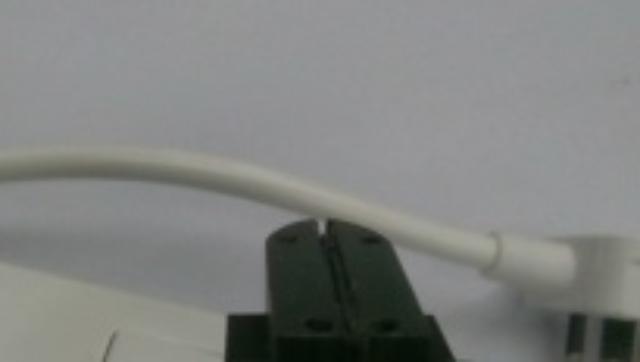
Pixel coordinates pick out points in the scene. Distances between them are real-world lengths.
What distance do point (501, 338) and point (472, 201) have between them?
42 mm

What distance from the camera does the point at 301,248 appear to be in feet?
0.329

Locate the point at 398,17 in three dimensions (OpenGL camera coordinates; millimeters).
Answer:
(26, 56, -243)

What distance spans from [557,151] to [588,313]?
78mm

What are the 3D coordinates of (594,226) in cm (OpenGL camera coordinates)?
(7.5, -1.3, -19.4)

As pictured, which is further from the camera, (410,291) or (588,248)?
(588,248)

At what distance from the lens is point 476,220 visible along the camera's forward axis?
188mm

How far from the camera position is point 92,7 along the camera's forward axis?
0.726ft

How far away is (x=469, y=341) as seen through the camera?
0.162 meters

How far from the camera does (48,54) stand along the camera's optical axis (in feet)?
0.668

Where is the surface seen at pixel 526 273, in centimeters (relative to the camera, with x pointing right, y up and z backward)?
(4.3, -2.0, -14.5)

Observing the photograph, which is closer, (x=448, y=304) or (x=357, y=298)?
(x=357, y=298)

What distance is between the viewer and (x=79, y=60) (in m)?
0.204

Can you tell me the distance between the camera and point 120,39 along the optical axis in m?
0.214

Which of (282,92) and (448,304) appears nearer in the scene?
(448,304)

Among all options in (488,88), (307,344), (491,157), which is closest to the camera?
(307,344)

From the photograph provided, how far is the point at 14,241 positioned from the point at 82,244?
17 mm

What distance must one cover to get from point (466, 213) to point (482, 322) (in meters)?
0.034

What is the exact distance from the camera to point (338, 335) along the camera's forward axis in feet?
0.256

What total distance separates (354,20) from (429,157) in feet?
0.210

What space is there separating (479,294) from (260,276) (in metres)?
0.055

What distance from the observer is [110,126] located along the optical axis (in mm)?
189

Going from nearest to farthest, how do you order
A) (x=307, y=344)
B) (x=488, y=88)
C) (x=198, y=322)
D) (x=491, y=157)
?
(x=307, y=344) → (x=198, y=322) → (x=491, y=157) → (x=488, y=88)
